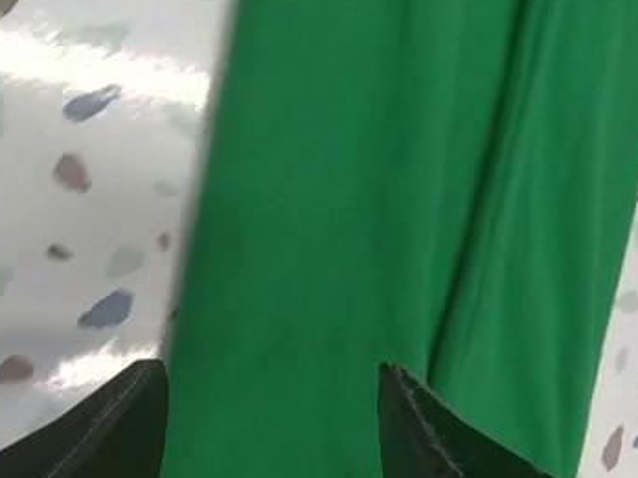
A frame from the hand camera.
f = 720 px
Could you work out how far sideways the hand must move to line up with the green cloth at (434, 96)?
0.049 meters right

How far ahead, along the approach direction, is the green cloth at (434, 96) from the gripper fingers?
0.112 meters

